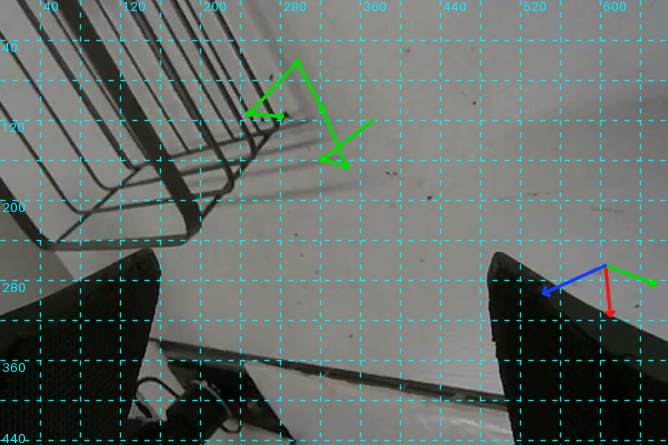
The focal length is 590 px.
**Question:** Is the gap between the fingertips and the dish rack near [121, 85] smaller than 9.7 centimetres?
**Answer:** No

